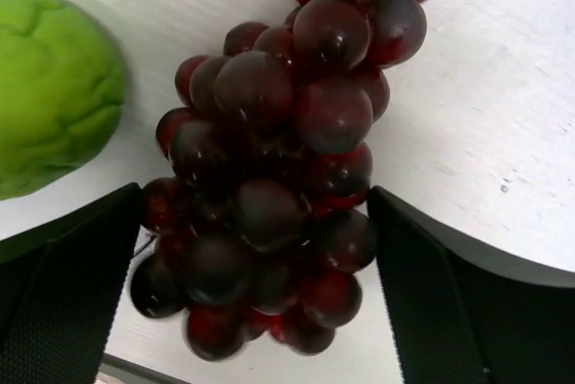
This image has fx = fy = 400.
Seen from the camera, does reaching the green fruit at (36, 77) from its left put the hand between the dark fruit at (329, 295) and the green fruit at (36, 77)? -> no
Were the dark fruit at (329, 295) swapped with the green fruit at (36, 77), would the dark fruit at (329, 295) move toward the right side of the frame? -> no
In top-left-origin pixel coordinates, is the y of the green fruit at (36, 77) minus the y of the dark fruit at (329, 295) negative or positive? -> negative
Suppose the image is rotated 180 degrees. Which of the green fruit at (36, 77) or the dark fruit at (329, 295) would end up nearer the bottom edge? -> the green fruit
